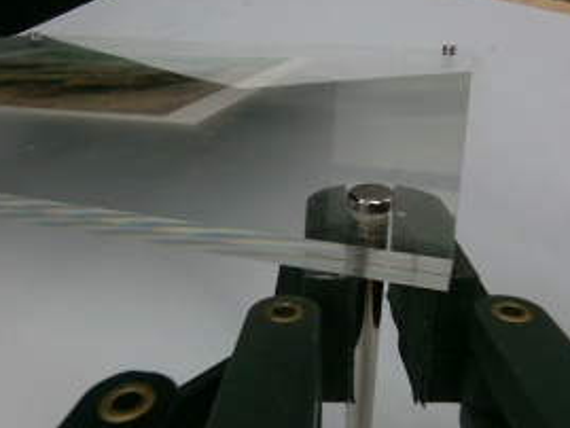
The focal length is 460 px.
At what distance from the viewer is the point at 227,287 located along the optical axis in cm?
18.4

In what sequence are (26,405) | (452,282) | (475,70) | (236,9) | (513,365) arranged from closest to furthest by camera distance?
(513,365) → (452,282) → (26,405) → (475,70) → (236,9)

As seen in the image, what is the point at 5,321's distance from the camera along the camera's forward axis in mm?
194

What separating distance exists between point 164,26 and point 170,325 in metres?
0.267

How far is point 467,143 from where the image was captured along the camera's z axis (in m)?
0.215

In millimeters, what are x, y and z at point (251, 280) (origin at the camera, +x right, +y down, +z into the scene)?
(-13, 26, 184)

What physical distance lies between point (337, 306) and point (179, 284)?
12.4cm

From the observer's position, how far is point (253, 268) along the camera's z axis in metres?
0.188

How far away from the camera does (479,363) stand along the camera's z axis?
2.46 inches

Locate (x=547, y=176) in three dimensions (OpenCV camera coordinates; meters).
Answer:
(0.116, -0.016, 0.192)

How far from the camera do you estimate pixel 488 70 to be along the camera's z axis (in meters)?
0.252

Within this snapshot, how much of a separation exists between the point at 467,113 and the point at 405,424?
0.152m

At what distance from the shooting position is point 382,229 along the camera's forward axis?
0.085 m

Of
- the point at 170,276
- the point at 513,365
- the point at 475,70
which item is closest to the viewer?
the point at 513,365

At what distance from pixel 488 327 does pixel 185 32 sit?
0.338 meters

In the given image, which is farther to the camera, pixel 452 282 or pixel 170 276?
pixel 170 276

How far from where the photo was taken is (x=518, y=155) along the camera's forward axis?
20.3 centimetres

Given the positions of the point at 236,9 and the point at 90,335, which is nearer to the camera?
the point at 90,335

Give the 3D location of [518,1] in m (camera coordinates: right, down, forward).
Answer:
(0.163, -0.149, 0.304)

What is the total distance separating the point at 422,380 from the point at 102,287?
15.5 centimetres

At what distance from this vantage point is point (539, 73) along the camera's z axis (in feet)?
0.793

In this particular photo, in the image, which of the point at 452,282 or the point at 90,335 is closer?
the point at 452,282

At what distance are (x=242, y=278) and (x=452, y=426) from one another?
0.093m
